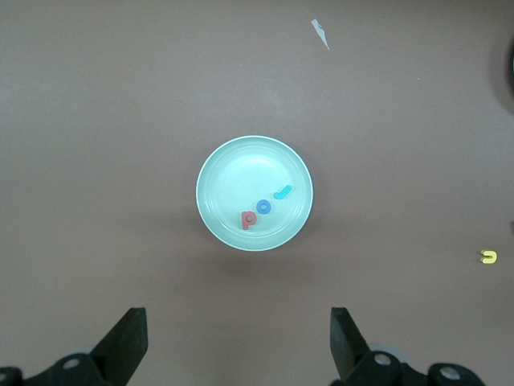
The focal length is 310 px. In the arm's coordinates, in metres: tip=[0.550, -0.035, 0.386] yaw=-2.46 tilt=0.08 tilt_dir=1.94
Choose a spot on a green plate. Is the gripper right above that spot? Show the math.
Green plate: at (229, 178)
Spot straight below the gripper: (259, 195)
Error right in the picture ≈ -0.051 m
Error up in the picture ≈ 0.031 m
Picture right, in the arm's axes = (cos(yaw), sin(yaw)) = (cos(-2.46), sin(-2.46)) = (-0.777, -0.630)
Picture up, in the arm's axes = (-sin(yaw), cos(yaw)) = (0.630, -0.777)
Move = error right × picture right + error up × picture up = -0.051 × (-0.777, -0.630) + 0.031 × (0.630, -0.777) = (0.059, 0.008) m
Goal = tip + move = (0.550, -0.035) + (0.059, 0.008) = (0.609, -0.027) m
Distance to move = √(0.059² + 0.008²) = 0.060 m
Lined up (within 0.02 m)? 0.060 ≥ 0.02, so no
